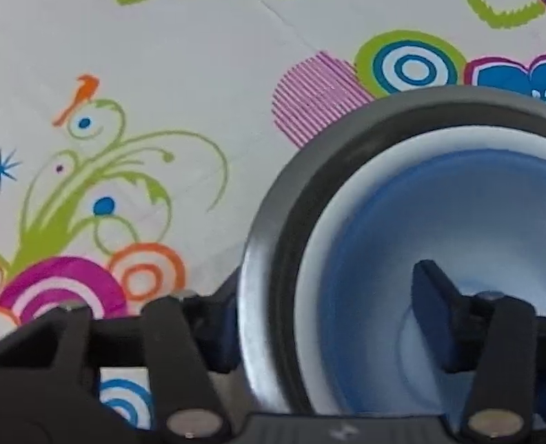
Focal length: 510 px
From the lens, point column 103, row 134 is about 20.3 cm away.
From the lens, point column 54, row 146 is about 20.0 cm away.
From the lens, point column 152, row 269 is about 17.7 cm away.
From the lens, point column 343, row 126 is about 14.0 cm away.
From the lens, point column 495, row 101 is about 14.3 cm away.
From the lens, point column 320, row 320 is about 12.4 cm away.
